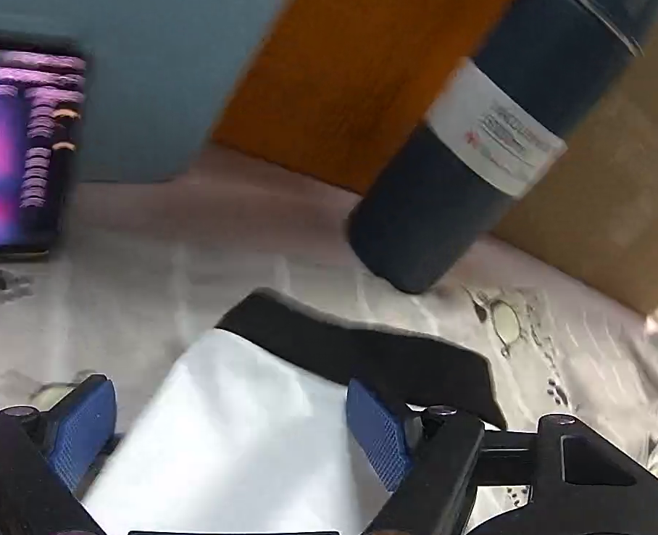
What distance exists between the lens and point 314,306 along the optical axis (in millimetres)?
202

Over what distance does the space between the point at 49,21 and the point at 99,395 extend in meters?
0.102

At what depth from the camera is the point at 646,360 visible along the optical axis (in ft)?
1.321

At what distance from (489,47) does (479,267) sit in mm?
146

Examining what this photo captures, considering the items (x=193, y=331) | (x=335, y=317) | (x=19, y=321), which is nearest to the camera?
(x=19, y=321)

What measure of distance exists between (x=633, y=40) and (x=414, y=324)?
0.153 meters

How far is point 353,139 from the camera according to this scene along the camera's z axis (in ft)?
0.886

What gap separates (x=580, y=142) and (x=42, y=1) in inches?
13.13

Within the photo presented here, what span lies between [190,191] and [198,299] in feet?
0.189

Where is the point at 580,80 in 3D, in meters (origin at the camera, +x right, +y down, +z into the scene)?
(0.102, -0.072, 0.190)

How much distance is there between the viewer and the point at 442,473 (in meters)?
0.082

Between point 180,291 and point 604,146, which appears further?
point 604,146

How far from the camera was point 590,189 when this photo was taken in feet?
1.230

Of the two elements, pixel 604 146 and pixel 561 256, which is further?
pixel 561 256

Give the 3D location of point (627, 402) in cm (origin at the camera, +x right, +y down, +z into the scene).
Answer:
(20.1, 8.8, 31.2)

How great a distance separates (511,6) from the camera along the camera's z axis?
7.49 inches

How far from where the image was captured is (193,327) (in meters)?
0.163

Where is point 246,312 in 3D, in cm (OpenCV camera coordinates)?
(-2.7, 1.5, 17.8)

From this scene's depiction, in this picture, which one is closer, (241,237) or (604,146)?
(241,237)

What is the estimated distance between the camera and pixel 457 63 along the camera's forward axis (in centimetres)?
24.9

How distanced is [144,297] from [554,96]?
0.553 ft

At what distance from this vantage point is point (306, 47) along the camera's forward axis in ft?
0.762

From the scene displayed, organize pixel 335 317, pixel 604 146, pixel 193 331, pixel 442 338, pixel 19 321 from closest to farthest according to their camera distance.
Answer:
1. pixel 19 321
2. pixel 193 331
3. pixel 335 317
4. pixel 442 338
5. pixel 604 146
